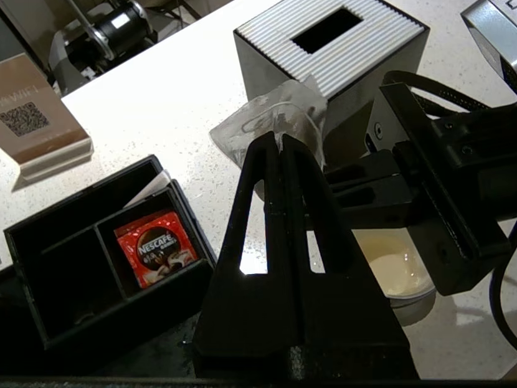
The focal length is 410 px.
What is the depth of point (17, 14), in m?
1.54
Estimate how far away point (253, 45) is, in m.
0.39
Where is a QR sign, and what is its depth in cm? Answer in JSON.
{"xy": [22, 119], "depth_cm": 48.4}
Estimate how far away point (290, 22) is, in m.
0.40
